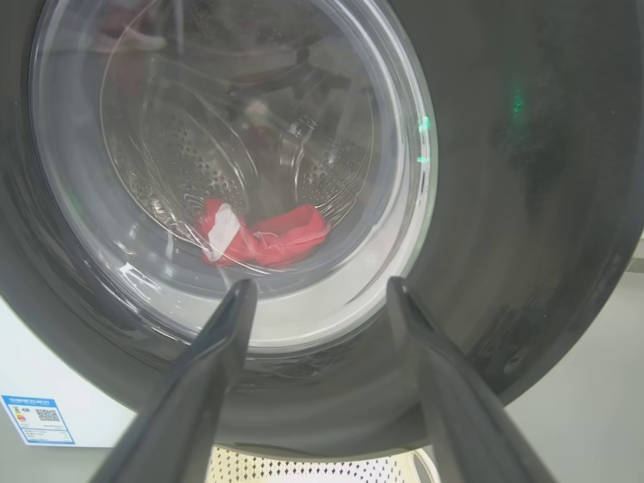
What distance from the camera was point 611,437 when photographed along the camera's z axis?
62.9cm

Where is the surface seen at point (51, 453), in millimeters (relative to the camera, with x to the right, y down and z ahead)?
(-416, 325, 463)

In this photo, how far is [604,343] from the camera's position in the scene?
923 millimetres

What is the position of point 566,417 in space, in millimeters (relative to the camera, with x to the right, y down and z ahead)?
(527, 379, 665)

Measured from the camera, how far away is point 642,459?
0.59m

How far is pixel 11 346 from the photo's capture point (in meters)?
0.36

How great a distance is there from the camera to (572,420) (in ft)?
2.17

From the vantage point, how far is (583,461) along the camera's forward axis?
57.5cm

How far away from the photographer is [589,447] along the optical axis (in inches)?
23.72

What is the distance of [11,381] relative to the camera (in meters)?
0.38

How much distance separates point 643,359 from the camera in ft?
2.85

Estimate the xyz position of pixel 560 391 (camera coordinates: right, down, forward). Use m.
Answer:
(0.560, 0.352, 0.733)
